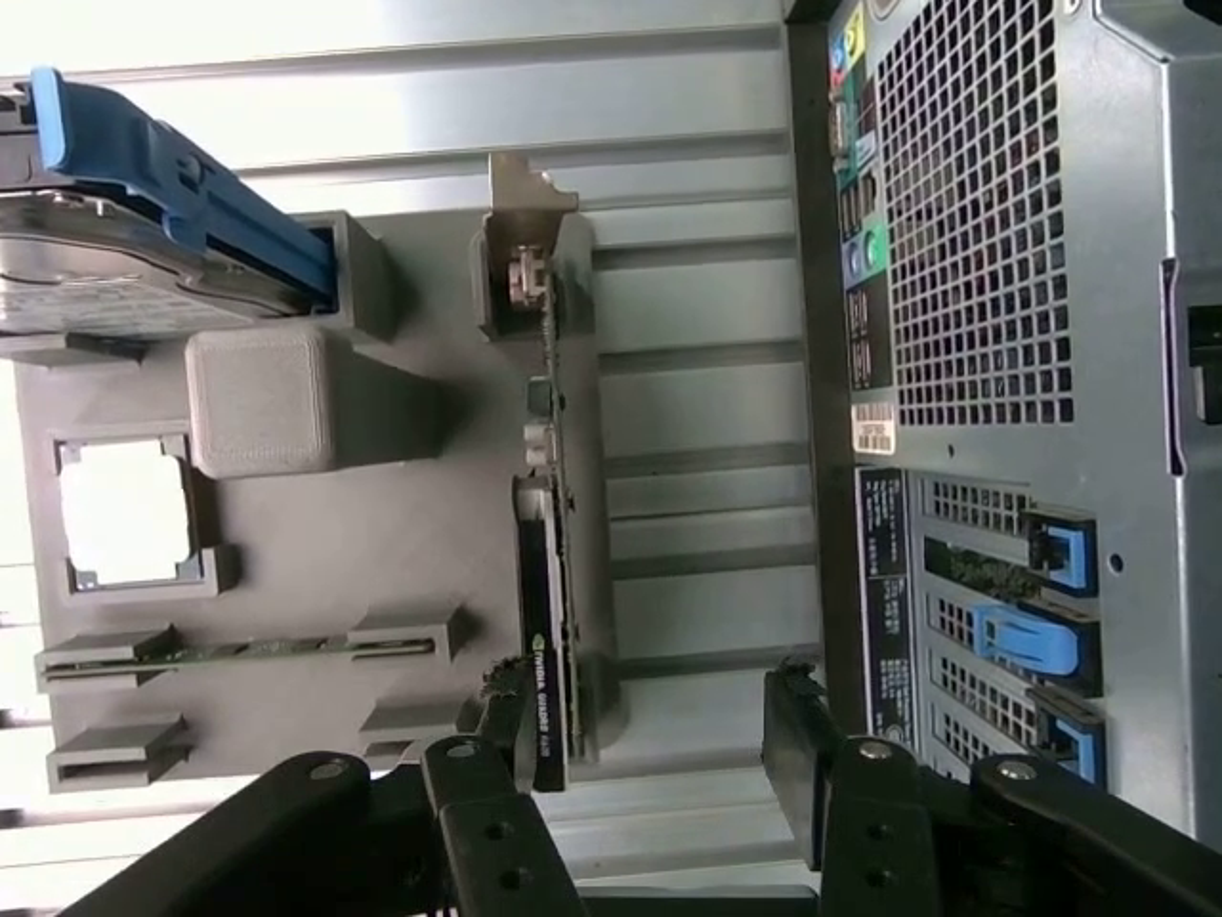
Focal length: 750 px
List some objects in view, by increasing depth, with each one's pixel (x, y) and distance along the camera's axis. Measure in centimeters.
1. hard drive: [115, 224]; 14.3 cm
2. gray component tray: [325, 553]; 28.2 cm

